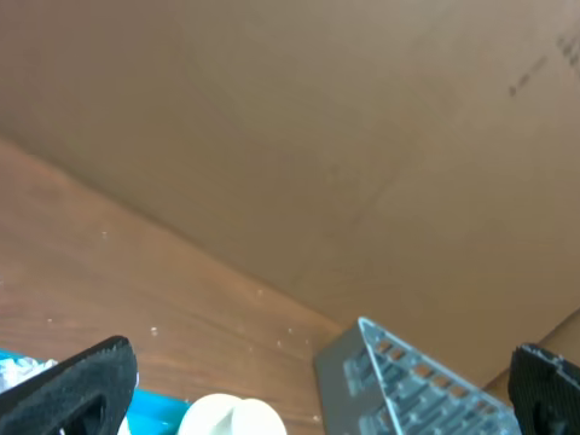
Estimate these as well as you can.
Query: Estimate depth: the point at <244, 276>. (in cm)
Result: 67.7 centimetres
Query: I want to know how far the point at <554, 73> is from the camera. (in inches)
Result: 23.4 inches
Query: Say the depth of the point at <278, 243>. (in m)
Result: 0.704 metres
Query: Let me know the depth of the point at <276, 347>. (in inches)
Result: 22.8 inches
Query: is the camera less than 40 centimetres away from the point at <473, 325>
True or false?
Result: false
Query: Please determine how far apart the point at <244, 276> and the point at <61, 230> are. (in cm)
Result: 28.4 centimetres
